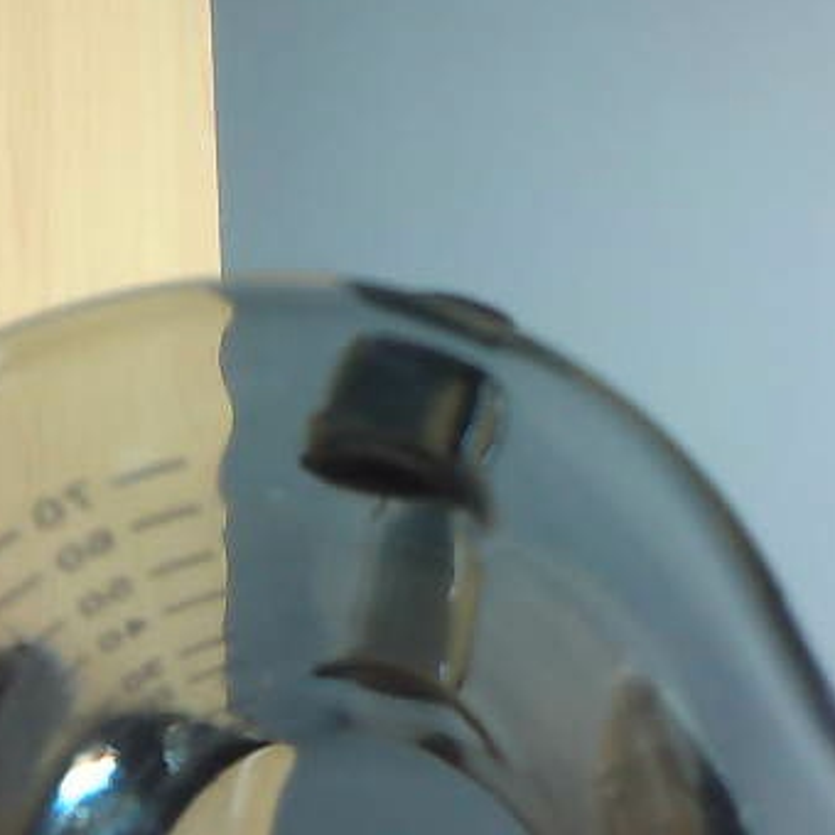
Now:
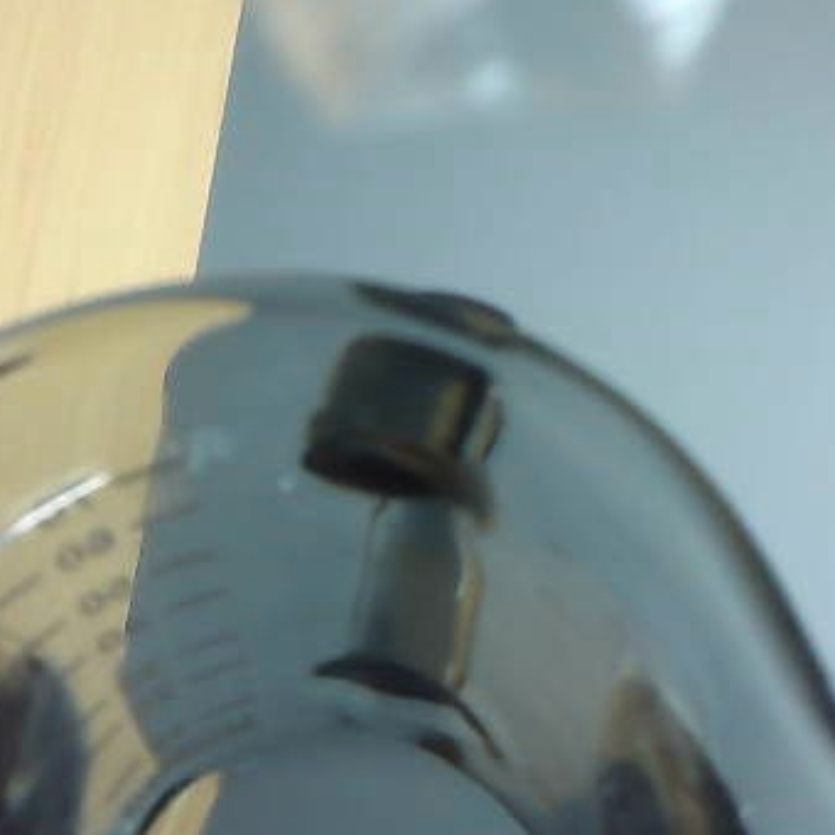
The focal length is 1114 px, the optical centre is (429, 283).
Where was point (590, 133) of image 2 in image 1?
[585, 50]
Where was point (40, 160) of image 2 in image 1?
[34, 194]
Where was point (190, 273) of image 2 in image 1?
[216, 274]
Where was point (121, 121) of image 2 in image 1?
[110, 139]
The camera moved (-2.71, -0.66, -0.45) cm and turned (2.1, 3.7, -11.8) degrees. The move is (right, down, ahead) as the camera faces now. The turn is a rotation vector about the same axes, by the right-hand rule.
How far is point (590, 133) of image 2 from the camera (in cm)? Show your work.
Match in image 1: (585, 50)
Lens distortion: small
Corrected for the turn = (585, 50) rotated by (-2.1, -3.7, 11.8) degrees = (551, 123)
Disparity in x = 551 − 590 = -39 px
Pixels from centre = 551 − 429 = 122 px
Depth = (focal length × move right − pixels from centre × move ahead) / disparity = (1114 × (-2.71) − 122 × (-0.45)) / (-39) = (-3018.94 − (-54.9)) / (-39) = -2964.04 / (-39) = 76.0 cm
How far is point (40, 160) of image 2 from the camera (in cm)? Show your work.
Match in image 1: (34, 194)
Lens distortion: small
Corrected for the turn = (34, 194) rotated by (-2.1, -3.7, 11.8) degrees = (-24, 145)
Disparity in x = -24 − 40 = -64 px
Pixels from centre = -24 − 429 = -453 px
Depth = (focal length × move right − pixels from centre × move ahead) / disparity = (1114 × (-2.71) − (-453) × (-0.45)) / (-64) = (-3018.94 − 203.85) / (-64) = -3222.79 / (-64) = 50.4 cm
